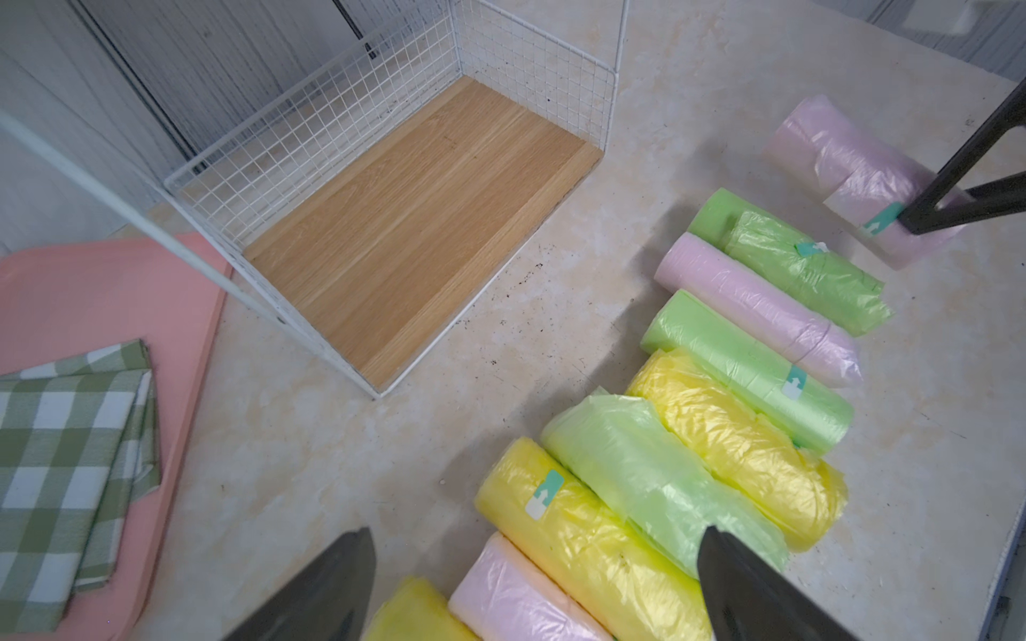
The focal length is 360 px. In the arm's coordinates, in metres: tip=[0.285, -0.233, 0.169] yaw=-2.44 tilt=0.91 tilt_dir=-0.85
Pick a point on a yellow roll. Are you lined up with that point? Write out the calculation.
Yellow roll: at (593, 555)
Spot straight below the gripper: (531, 532)
Gap right in the picture: about 0.032 m
Gap up in the picture: about -0.010 m
Picture right, in the arm's axes = (cos(yaw), sin(yaw)) = (cos(-2.44), sin(-2.44)) = (-0.764, -0.645)
Picture up, in the arm's axes = (-sin(yaw), cos(yaw)) = (0.645, -0.764)
Move = gap right * picture right + gap up * picture up = 0.032 * (-0.764, -0.645) + (-0.010) * (0.645, -0.764) = (-0.031, -0.013) m
New position = tip + move = (0.285, -0.233) + (-0.031, -0.013) = (0.254, -0.246) m
Length of the move = sqrt((-0.031)^2 + (-0.013)^2) = 0.034 m
Lined up (within 0.02 m)? 0.034 >= 0.02, so no
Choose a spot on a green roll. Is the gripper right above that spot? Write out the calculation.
Green roll: at (771, 383)
Spot straight below the gripper: (531, 532)
Gap right in the picture: about 0.150 m
Gap up in the picture: about 0.076 m
Picture right, in the arm's axes = (cos(yaw), sin(yaw)) = (cos(-2.44), sin(-2.44)) = (-0.764, -0.645)
Picture up, in the arm's axes = (-sin(yaw), cos(yaw)) = (0.645, -0.764)
Move = gap right * picture right + gap up * picture up = 0.150 * (-0.764, -0.645) + 0.076 * (0.645, -0.764) = (-0.066, -0.155) m
New position = tip + move = (0.285, -0.233) + (-0.066, -0.155) = (0.219, -0.388) m
Length of the move = sqrt((-0.066)^2 + (-0.155)^2) = 0.168 m
Lined up (within 0.02 m)? 0.168 >= 0.02, so no
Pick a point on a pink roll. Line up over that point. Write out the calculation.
Pink roll: at (796, 332)
Spot straight below the gripper: (531, 532)
Gap right in the picture: about 0.177 m
Gap up in the picture: about 0.111 m
Picture right, in the arm's axes = (cos(yaw), sin(yaw)) = (cos(-2.44), sin(-2.44)) = (-0.764, -0.645)
Picture up, in the arm's axes = (-sin(yaw), cos(yaw)) = (0.645, -0.764)
Move = gap right * picture right + gap up * picture up = 0.177 * (-0.764, -0.645) + 0.111 * (0.645, -0.764) = (-0.064, -0.199) m
New position = tip + move = (0.285, -0.233) + (-0.064, -0.199) = (0.221, -0.432) m
Length of the move = sqrt((-0.064)^2 + (-0.199)^2) = 0.209 m
Already lined up (within 0.02 m)? 0.209 >= 0.02, so no
